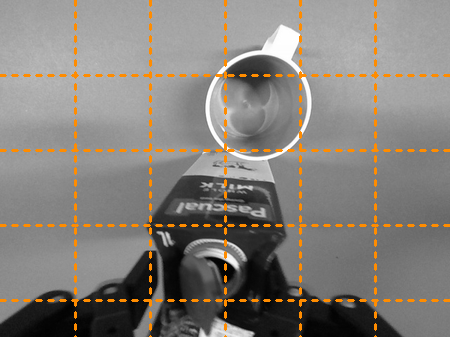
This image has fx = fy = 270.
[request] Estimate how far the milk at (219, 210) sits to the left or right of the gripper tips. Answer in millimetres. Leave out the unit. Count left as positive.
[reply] -7
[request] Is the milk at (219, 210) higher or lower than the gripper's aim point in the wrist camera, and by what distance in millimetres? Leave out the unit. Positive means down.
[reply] -44
